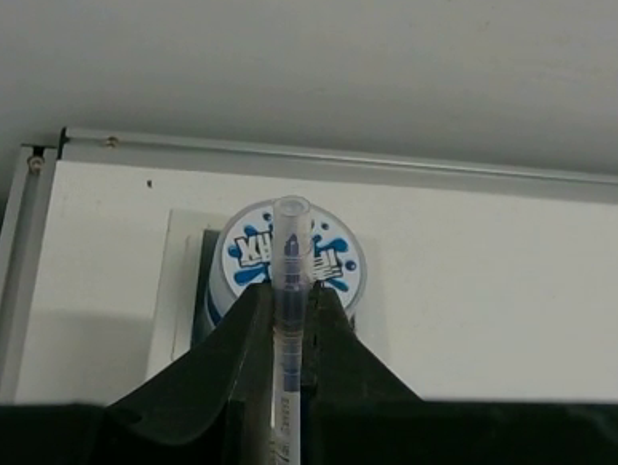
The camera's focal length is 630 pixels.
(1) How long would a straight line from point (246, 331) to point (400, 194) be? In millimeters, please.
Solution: 421 mm
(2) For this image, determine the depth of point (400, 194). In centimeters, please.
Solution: 52.1 cm
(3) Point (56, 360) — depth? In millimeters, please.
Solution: 377 mm
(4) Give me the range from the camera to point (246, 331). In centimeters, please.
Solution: 11.2 cm
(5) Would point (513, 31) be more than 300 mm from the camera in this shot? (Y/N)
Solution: Y
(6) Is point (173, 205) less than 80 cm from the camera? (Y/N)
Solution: Y
